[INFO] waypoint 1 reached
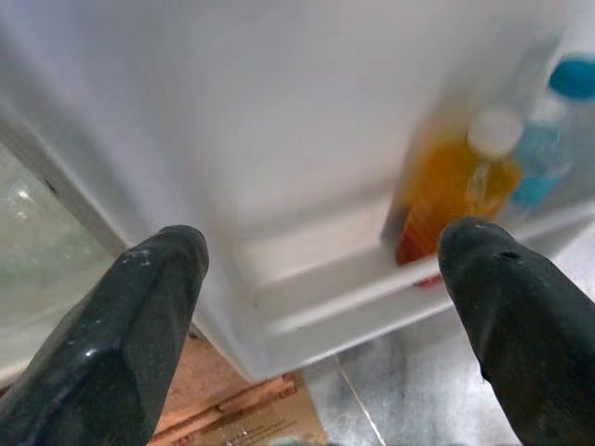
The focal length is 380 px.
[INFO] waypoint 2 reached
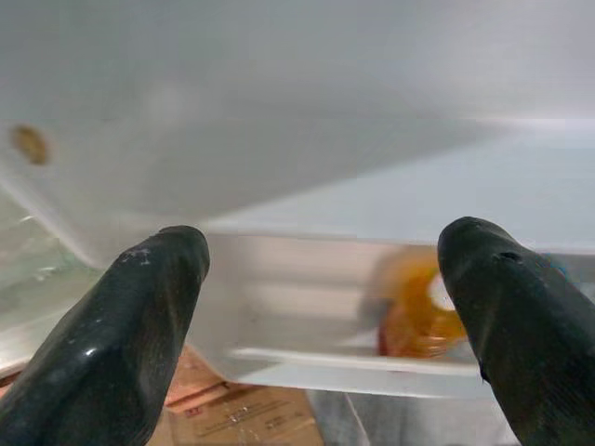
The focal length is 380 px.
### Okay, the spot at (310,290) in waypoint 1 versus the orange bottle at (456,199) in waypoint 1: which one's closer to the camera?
orange bottle at (456,199) in waypoint 1

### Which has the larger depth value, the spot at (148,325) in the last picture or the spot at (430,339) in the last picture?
spot at (430,339) in the last picture

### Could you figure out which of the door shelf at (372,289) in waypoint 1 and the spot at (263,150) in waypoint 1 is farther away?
door shelf at (372,289) in waypoint 1

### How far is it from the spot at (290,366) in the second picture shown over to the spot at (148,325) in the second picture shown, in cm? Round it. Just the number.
39

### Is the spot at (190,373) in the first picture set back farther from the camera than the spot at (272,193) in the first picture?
Yes

